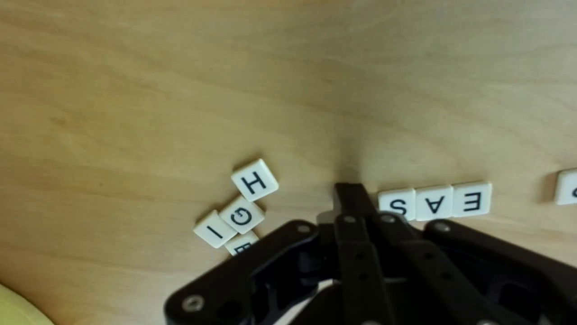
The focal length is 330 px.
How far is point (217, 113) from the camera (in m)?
0.156
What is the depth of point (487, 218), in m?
0.181
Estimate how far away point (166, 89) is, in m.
0.151
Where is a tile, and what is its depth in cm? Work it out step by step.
Pixel: (253, 178)
Edge pixels: (238, 189), (271, 173)
Size in the image = √((271 - 238)² + (189 - 173)²) = 37 px
True size ≈ 1.9 cm
Distance from the camera = focal length × true size / size in the image = 330 × 1.9 / 37 = 16.9 cm
